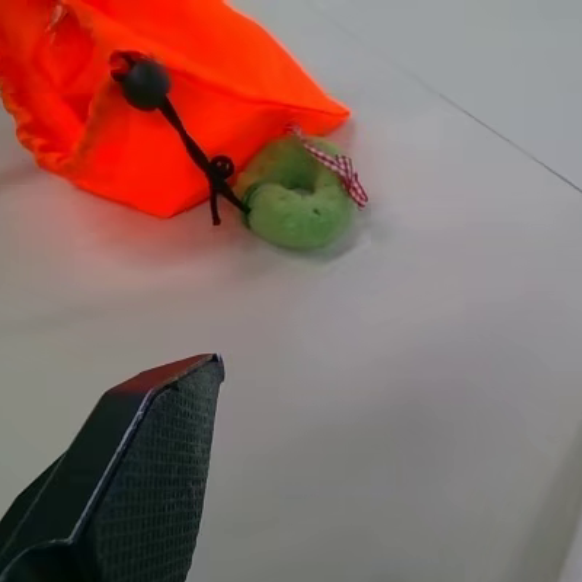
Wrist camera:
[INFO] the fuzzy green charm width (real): 5cm
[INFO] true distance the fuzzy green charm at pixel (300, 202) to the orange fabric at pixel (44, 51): 13cm
